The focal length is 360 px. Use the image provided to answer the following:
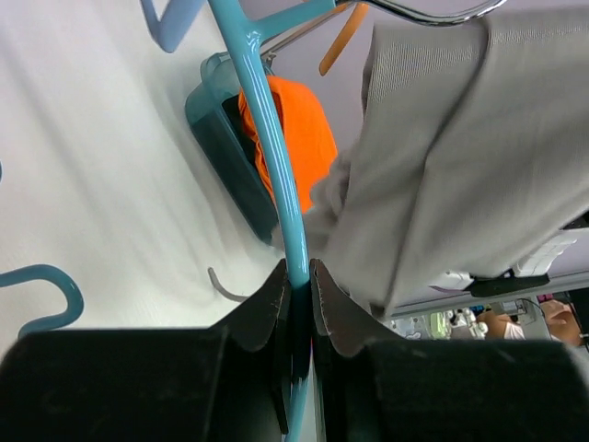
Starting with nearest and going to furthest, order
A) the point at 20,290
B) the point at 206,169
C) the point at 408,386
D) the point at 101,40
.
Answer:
1. the point at 408,386
2. the point at 20,290
3. the point at 101,40
4. the point at 206,169

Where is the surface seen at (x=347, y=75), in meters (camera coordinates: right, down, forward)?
(0.113, -0.343, 0.844)

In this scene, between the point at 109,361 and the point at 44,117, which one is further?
the point at 44,117

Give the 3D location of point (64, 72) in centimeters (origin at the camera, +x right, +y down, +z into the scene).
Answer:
(-27.6, -17.6, 41.8)

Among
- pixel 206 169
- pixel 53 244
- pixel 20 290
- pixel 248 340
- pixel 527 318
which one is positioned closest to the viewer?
pixel 248 340

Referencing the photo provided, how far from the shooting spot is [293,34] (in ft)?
2.362

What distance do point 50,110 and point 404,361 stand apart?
476mm

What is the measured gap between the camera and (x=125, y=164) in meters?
0.455

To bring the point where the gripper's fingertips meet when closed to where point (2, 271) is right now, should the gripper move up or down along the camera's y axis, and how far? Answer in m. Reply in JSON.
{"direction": "down", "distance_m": 0.024}

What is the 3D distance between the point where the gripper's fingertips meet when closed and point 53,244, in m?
0.320

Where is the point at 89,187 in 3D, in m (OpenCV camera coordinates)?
(-0.237, -0.039, 0.404)

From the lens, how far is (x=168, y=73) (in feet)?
1.893

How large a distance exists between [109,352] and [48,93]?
1.541ft

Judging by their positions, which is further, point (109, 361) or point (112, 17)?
point (112, 17)

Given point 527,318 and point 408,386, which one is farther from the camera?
point 527,318

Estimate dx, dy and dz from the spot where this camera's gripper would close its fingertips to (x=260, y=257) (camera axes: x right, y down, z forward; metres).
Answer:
(-0.070, 0.045, 0.498)

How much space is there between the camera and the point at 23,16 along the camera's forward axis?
0.395 metres

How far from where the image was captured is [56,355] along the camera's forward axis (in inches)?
1.31

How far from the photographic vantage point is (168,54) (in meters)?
0.590

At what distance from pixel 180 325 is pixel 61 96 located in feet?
0.999

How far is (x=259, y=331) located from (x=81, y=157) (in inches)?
16.45

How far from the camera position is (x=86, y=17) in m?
0.467

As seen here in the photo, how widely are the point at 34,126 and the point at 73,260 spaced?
0.145 metres

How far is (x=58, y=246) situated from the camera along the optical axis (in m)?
0.357

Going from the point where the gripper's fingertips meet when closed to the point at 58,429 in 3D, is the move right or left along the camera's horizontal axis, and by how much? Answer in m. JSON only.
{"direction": "left", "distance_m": 0.021}

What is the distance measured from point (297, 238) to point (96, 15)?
54.4 centimetres

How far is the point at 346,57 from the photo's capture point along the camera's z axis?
0.831 m
